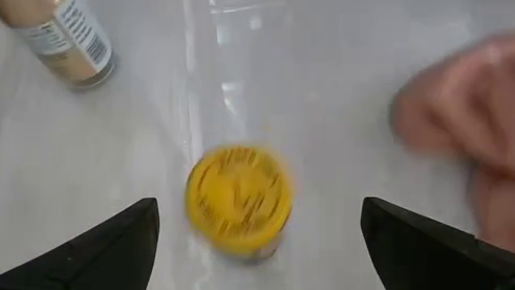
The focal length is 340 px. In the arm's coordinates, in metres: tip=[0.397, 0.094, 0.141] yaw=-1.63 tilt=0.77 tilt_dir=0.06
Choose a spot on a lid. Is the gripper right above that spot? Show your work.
Lid: at (238, 197)
Spot straight below the gripper: (268, 231)
Gap right in the picture ≈ -0.013 m
Gap up in the picture ≈ 0.015 m
Picture right, in the arm's axes = (cos(yaw), sin(yaw)) = (cos(-1.63), sin(-1.63)) = (-0.059, -0.998)
Picture up, in the arm's axes = (-sin(yaw), cos(yaw)) = (0.998, -0.059)
Move = gap right × picture right + gap up × picture up = -0.013 × (-0.059, -0.998) + 0.015 × (0.998, -0.059) = (0.016, 0.012) m
Goal = tip + move = (0.397, 0.094) + (0.016, 0.012) = (0.413, 0.106) m
Distance to move = √(0.016² + 0.012²) = 0.02000 m
Lined up (within 0.02 m)? 0.02000 ≥ 0.02, so no
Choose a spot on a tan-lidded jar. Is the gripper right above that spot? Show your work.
Tan-lidded jar: at (42, 16)
Spot straight below the gripper: (268, 231)
Gap right in the picture ≈ -0.147 m
Gap up in the picture ≈ 0.149 m
Picture right, in the arm's axes = (cos(yaw), sin(yaw)) = (cos(-1.63), sin(-1.63)) = (-0.059, -0.998)
Picture up, in the arm's axes = (-sin(yaw), cos(yaw)) = (0.998, -0.059)
Move = gap right × picture right + gap up × picture up = -0.147 × (-0.059, -0.998) + 0.149 × (0.998, -0.059) = (0.157, 0.138) m
Goal = tip + move = (0.397, 0.094) + (0.157, 0.138) = (0.554, 0.232) m
Distance to move = √(0.157² + 0.138²) = 0.209 m
Lined up (within 0.02 m)? 0.209 ≥ 0.02, so no
